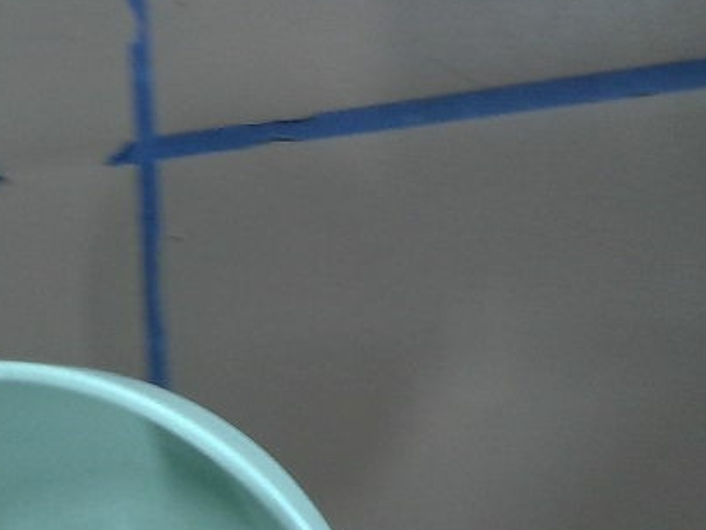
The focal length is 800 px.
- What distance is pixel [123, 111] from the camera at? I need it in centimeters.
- 33.2 centimetres
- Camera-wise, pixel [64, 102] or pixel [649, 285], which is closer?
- pixel [649, 285]
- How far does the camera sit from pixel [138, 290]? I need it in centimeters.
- 32.7 centimetres
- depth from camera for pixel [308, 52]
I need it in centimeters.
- 30.9 centimetres
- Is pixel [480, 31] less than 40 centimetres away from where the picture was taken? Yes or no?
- yes
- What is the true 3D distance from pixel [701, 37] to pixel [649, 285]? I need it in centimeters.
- 8.3 centimetres
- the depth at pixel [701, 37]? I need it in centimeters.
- 26.9 centimetres
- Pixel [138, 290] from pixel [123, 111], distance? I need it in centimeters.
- 7.6 centimetres
